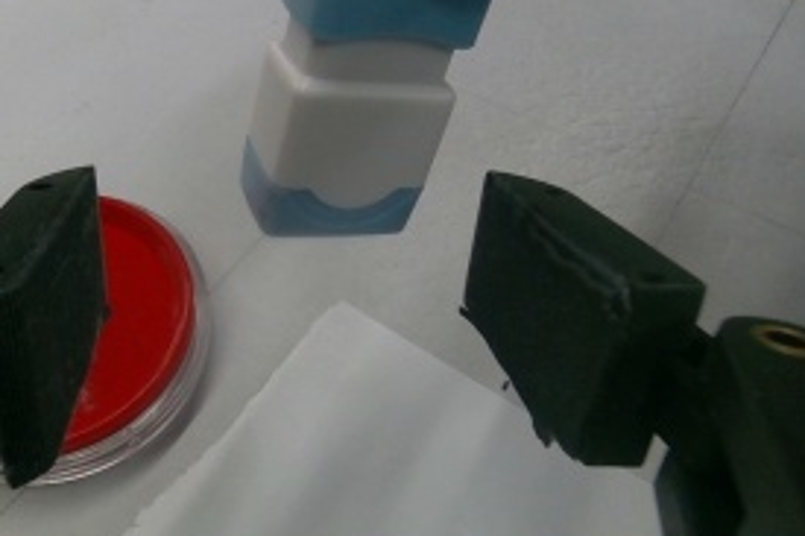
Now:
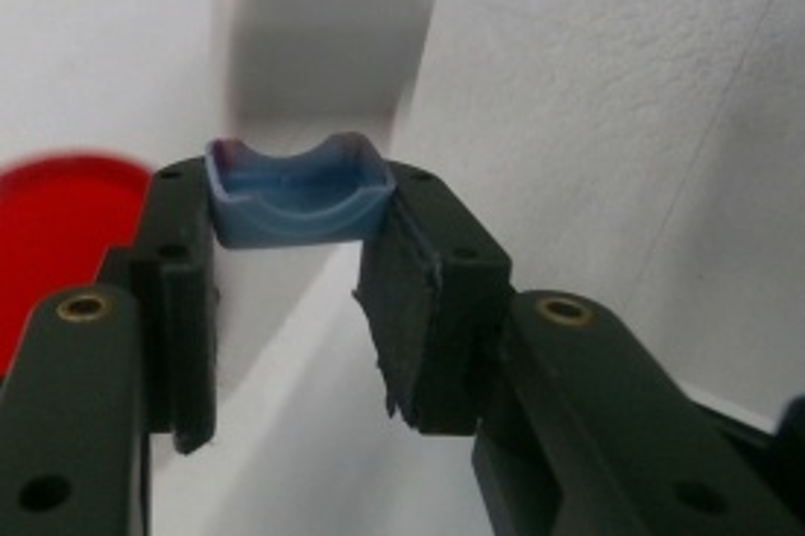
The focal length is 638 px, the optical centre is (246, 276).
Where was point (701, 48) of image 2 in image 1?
[659, 161]
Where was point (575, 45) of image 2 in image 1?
[551, 144]
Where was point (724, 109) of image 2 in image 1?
[675, 221]
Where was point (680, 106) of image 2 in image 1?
[638, 213]
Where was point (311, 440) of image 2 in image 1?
[287, 489]
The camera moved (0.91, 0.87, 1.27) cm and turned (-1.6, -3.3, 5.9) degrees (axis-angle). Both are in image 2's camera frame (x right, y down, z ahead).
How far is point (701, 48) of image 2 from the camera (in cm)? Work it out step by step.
In image 1: (659, 161)
Lens distortion: small
With the camera's turn undone = (659, 161) rotated by (1.6, 3.3, -5.9) degrees = (700, 92)
Shift in y = 92 − 48 = 44 px
Pixels from centre = 92 − 276 = -184 px
Depth = (focal length × move down − pixels from centre × move ahead) / shift = (638 × 0.87 − (-184) × 1.27) / 44 = (555.06 − (-233.68)) / 44 = 788.74 / 44 = 17.9 cm
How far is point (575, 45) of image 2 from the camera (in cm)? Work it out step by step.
In image 1: (551, 144)
Lens distortion: small
With the camera's turn undone = (551, 144) rotated by (1.6, 3.3, -5.9) degrees = (583, 87)
Shift in y = 87 − 45 = 42 px
Pixels from centre = 87 − 276 = -189 px
Depth = (focal length × move down − pixels from centre × move ahead) / shift = (638 × 0.87 − (-189) × 1.27) / 42 = (555.06 − (-240.03)) / 42 = 795.09 / 42 = 18.9 cm
